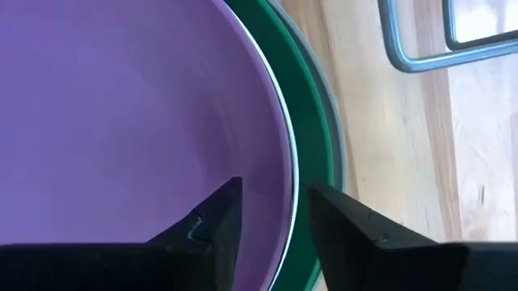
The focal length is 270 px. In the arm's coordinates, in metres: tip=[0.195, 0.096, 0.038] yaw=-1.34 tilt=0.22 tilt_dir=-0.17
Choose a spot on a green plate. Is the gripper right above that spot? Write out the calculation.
Green plate: at (312, 121)
Going straight down, the gripper lands at: (283, 187)
Error right in the picture ≈ 0.013 m
Error up in the picture ≈ 0.027 m
Picture right, in the arm's axes = (cos(yaw), sin(yaw)) = (cos(-1.34), sin(-1.34)) = (0.229, -0.973)
Picture up, in the arm's axes = (-sin(yaw), cos(yaw)) = (0.973, 0.229)
Move = error right × picture right + error up × picture up = 0.013 × (0.229, -0.973) + 0.027 × (0.973, 0.229) = (0.029, -0.006) m
Goal = tip + move = (0.195, 0.096) + (0.029, -0.006) = (0.224, 0.090) m
Distance to move = √(0.029² + (-0.006)²) = 0.030 m
Lined up (within 0.02 m)? 0.030 ≥ 0.02, so no
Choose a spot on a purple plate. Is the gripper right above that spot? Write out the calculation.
Purple plate: at (122, 106)
Going straight down, the gripper lands at: (283, 187)
Error right in the picture ≈ -0.075 m
Error up in the picture ≈ 0.033 m
Picture right, in the arm's axes = (cos(yaw), sin(yaw)) = (cos(-1.34), sin(-1.34)) = (0.229, -0.973)
Picture up, in the arm's axes = (-sin(yaw), cos(yaw)) = (0.973, 0.229)
Move = error right × picture right + error up × picture up = -0.075 × (0.229, -0.973) + 0.033 × (0.973, 0.229) = (0.015, 0.081) m
Goal = tip + move = (0.195, 0.096) + (0.015, 0.081) = (0.210, 0.177) m
Distance to move = √(0.015² + 0.081²) = 0.082 m
Lined up (within 0.02 m)? 0.082 ≥ 0.02, so no
